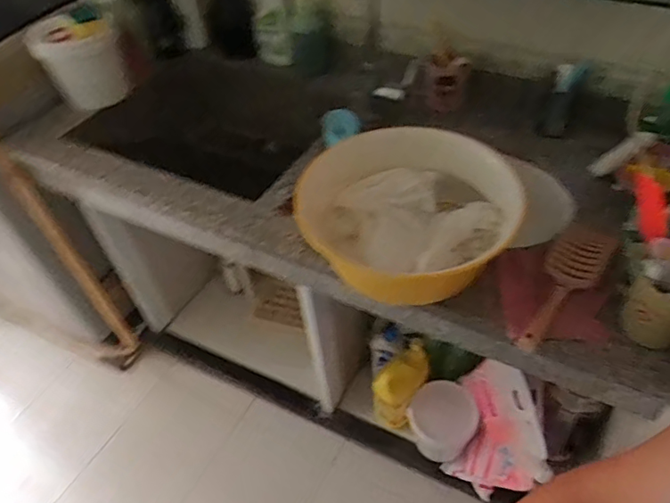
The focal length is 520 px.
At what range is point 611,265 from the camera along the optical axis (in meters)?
0.747

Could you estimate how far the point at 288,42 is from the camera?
132.1 cm

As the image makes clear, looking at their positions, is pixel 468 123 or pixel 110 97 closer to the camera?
pixel 468 123

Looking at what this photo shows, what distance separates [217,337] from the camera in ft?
5.594

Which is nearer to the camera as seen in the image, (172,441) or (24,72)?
(24,72)

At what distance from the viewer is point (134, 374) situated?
1.773 meters

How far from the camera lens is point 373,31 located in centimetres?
108.9

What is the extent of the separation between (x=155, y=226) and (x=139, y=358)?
86.9cm

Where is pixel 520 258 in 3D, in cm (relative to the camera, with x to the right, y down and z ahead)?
(29.7, 1.1, 81.6)

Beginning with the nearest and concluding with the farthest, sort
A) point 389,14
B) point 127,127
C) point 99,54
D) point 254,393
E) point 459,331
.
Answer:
point 459,331 → point 389,14 → point 99,54 → point 127,127 → point 254,393

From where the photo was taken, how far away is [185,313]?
171.0 cm

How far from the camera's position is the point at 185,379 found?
5.669ft

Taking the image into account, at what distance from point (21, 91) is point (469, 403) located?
4.269ft

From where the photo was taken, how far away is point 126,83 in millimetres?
1367

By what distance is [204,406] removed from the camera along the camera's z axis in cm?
169.6

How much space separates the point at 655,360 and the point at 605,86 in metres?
0.598

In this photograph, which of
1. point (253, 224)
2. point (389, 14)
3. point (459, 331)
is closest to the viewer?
point (459, 331)

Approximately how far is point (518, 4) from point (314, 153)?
0.474 meters

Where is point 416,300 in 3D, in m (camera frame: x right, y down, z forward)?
(0.117, 0.071, 0.741)

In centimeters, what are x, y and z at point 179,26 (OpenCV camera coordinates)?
(-40.4, -58.8, 139.3)

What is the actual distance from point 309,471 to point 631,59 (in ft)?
4.329

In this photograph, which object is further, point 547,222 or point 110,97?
point 110,97

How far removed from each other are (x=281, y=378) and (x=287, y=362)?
0.060 metres
